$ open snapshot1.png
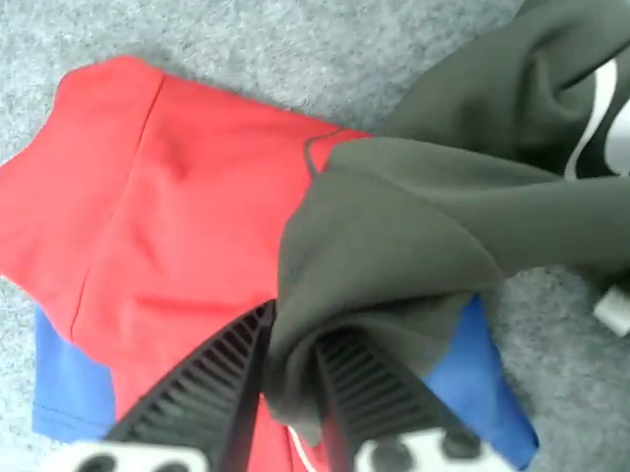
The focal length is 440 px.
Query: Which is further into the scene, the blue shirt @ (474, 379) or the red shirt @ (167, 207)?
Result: the red shirt
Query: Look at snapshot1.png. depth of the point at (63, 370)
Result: around 225 mm
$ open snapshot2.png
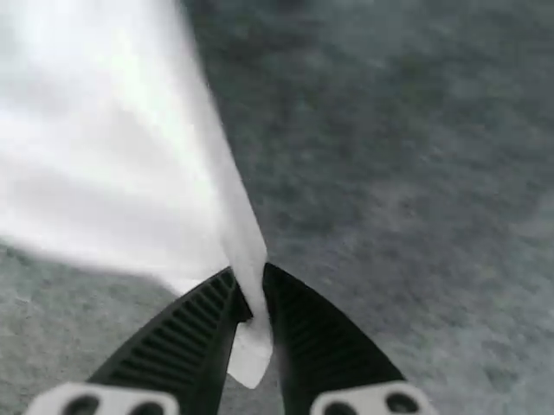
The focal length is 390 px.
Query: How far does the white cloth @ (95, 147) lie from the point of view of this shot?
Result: around 138 mm
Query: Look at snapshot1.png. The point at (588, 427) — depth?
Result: around 206 mm
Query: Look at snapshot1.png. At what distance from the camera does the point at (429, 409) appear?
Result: around 86 mm
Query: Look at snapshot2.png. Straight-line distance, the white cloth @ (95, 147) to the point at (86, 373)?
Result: around 139 mm
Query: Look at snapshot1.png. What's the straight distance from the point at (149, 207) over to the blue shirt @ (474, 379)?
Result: around 130 mm
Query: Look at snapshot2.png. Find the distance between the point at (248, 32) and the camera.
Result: around 124 mm
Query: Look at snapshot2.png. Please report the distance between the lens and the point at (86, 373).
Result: around 212 mm
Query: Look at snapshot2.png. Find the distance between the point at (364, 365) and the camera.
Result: around 85 mm
